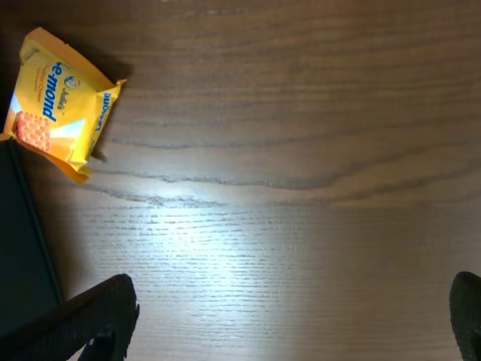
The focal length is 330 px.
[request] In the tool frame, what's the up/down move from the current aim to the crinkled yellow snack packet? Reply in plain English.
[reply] Offset is 3.5 cm up.
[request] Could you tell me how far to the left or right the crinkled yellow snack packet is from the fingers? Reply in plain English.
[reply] Probably 13.8 cm to the left.
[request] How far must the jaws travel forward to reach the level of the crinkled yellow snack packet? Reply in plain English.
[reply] 12.8 cm or so.
